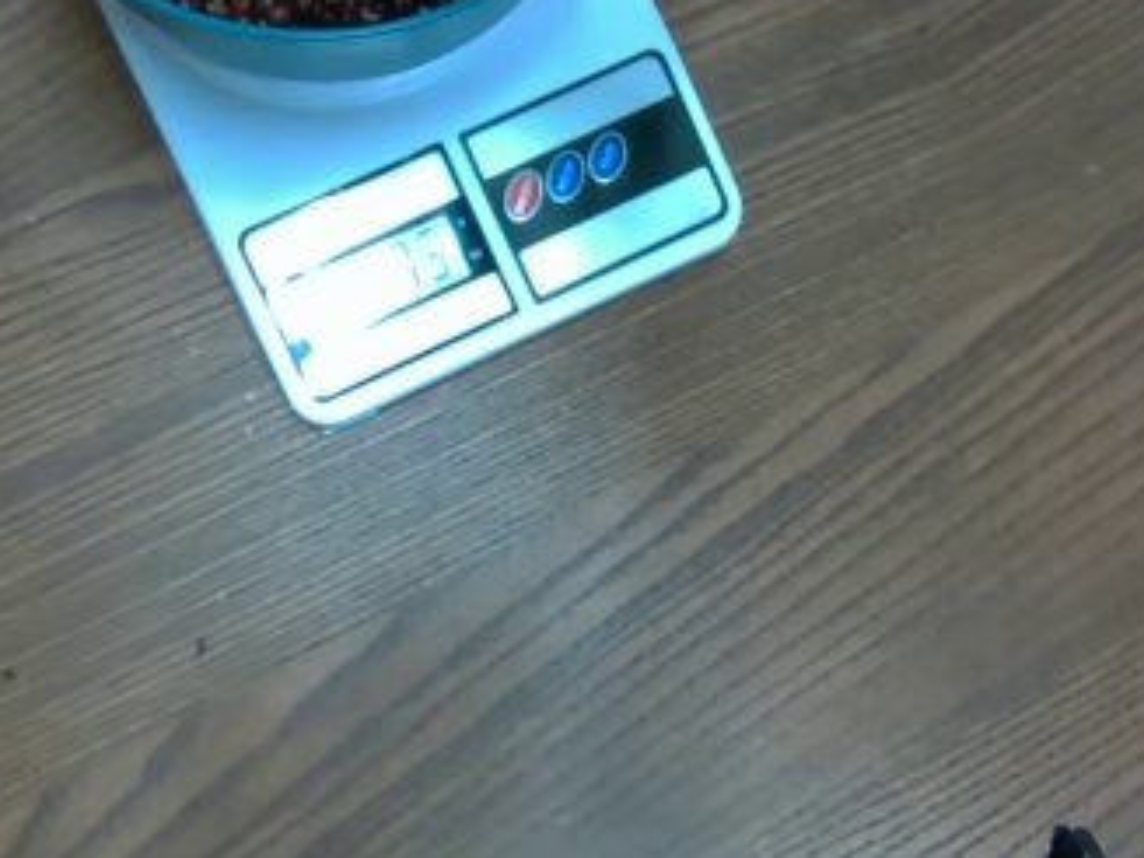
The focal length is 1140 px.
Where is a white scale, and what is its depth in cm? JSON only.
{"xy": [442, 201], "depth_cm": 34.1}
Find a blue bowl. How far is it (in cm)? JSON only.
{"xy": [365, 50], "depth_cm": 27.9}
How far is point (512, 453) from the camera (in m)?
0.356
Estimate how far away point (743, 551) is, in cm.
35.9
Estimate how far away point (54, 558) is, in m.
0.344
